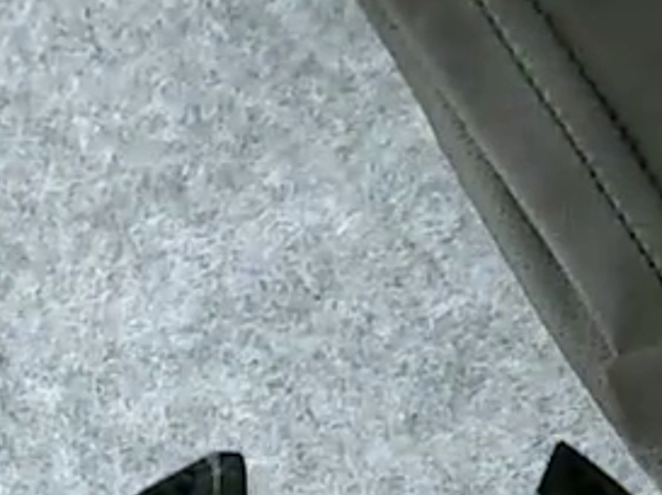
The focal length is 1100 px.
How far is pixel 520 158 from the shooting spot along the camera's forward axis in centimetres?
16.0

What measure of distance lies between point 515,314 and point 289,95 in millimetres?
49

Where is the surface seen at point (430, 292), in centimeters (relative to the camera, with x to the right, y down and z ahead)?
(1.6, 0.7, 17.6)

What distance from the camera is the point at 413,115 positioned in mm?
169

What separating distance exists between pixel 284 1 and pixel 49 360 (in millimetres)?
80

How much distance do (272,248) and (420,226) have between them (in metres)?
0.025

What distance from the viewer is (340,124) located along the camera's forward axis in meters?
0.173

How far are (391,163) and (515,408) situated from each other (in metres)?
0.044

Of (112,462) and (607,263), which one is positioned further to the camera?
(112,462)

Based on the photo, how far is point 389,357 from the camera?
0.181 m

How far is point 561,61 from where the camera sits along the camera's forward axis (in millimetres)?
156

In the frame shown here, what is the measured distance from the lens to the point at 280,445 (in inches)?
7.56

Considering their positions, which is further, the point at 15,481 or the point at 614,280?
the point at 15,481

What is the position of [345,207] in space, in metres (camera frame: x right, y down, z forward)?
(0.002, -0.006, 0.176)

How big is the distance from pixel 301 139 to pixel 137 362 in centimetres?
5.3

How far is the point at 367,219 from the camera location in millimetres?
176

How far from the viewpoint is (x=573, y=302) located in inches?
6.61

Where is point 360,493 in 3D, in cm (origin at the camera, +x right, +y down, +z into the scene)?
(0.5, 4.3, 19.0)

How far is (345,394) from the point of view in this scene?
0.609 feet

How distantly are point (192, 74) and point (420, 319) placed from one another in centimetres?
5.4
